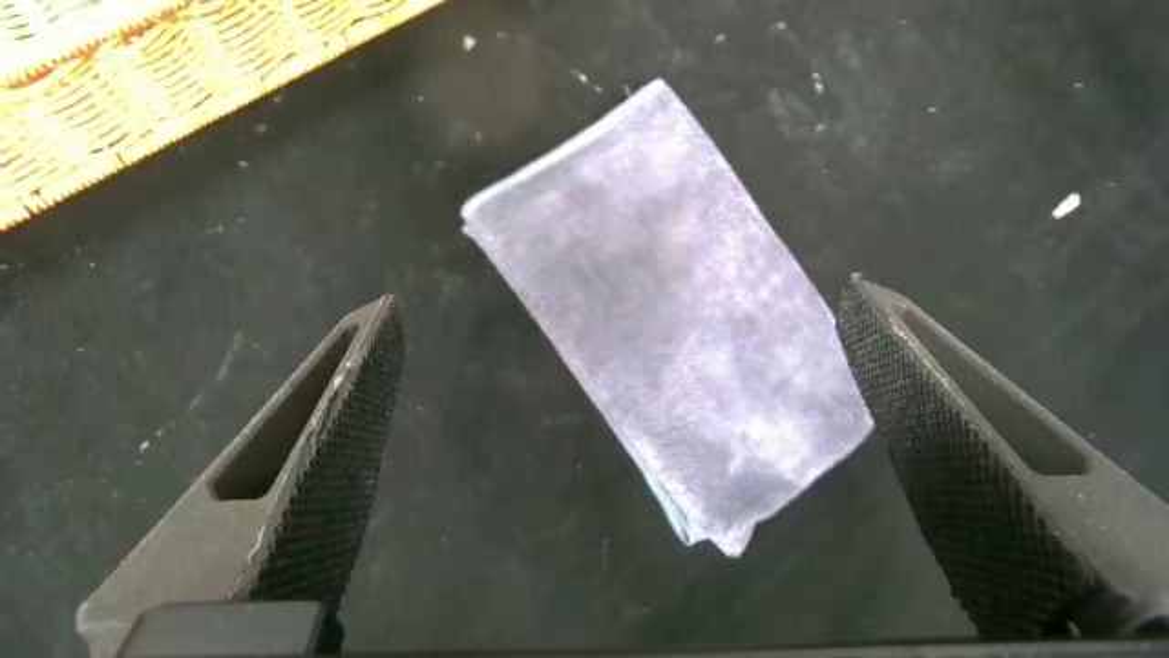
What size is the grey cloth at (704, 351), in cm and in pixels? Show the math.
Real size ≈ 17.9 cm
Edge pixels: (561, 147), (801, 490)
Apparent size = √((801 - 561)² + (490 - 147)²) = 419 px
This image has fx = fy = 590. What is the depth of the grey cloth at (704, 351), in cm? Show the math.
Depth = focal length × real size / apparent size = 590 × 17.9 / 419 = 25.2 cm
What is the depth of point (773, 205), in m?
0.28
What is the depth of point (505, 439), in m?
0.24
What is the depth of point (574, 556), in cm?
23.6
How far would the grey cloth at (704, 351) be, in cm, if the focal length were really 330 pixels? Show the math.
Depth = focal length × real size / apparent size = 330 × 17.9 / 419 = 14.1 cm
